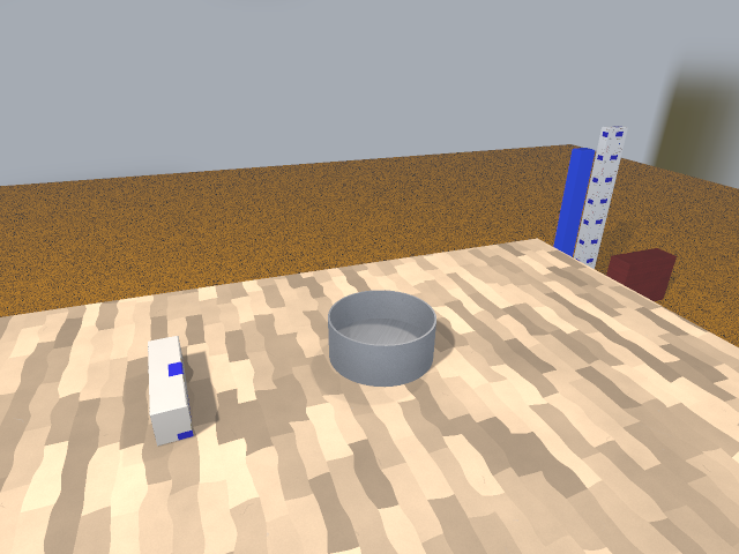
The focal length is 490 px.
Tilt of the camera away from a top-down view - 64 degrees
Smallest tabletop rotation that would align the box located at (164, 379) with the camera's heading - 23 degrees
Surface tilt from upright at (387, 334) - 90 degrees
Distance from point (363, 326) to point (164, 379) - 15.9 centimeters
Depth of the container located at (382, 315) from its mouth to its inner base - 2.7 centimeters
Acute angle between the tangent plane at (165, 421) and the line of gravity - 0 degrees
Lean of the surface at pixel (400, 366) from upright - 0 degrees
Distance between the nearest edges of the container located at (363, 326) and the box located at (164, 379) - 10.4 centimeters
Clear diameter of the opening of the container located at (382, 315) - 8.0 centimeters
